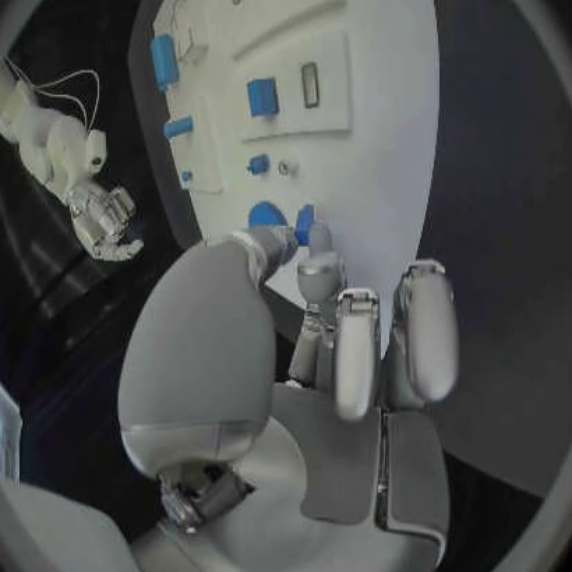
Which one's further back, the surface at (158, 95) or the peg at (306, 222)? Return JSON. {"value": "surface at (158, 95)"}
